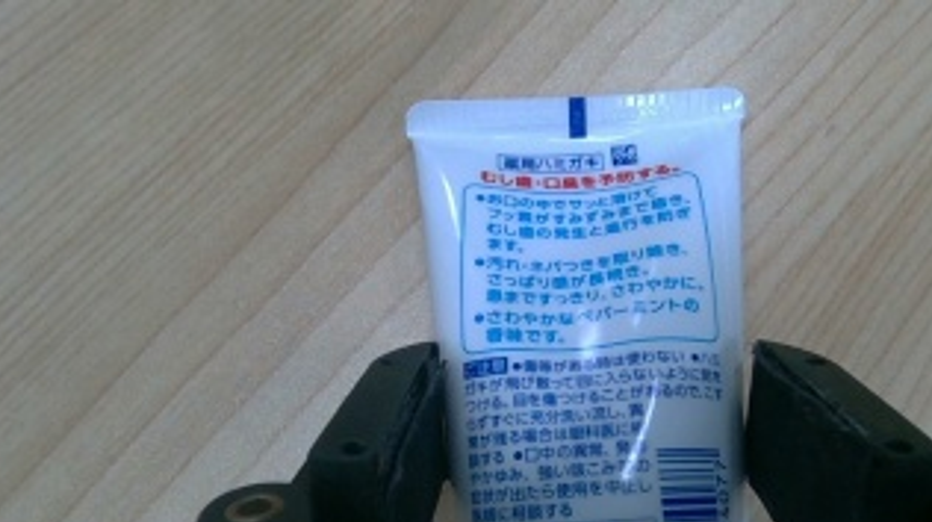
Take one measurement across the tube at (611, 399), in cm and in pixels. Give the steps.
True size ≈ 3.9 cm
Edge pixels: (448, 402), (740, 397)
Size in the image = √((740 - 448)² + (402 - 397)²) = 292 px
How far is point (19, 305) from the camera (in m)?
0.120
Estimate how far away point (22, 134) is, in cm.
12.3
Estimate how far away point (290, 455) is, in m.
0.118
